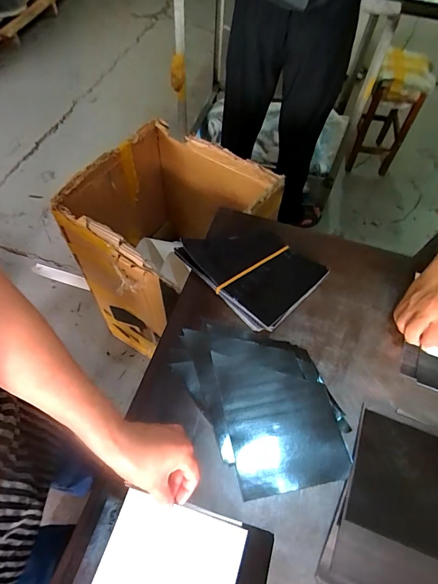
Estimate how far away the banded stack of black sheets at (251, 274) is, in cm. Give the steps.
Edges: (184, 239), (275, 327)
Actual span ≈ 20.4 cm
Span in the image = sqrt((275 - 184)^2 + (327 - 239)^2) = 127 px
Focal length ≈ 360 px
Distance = focal length * actual span / span in the image = 360 * 20.4 / 127 = 57.8 cm
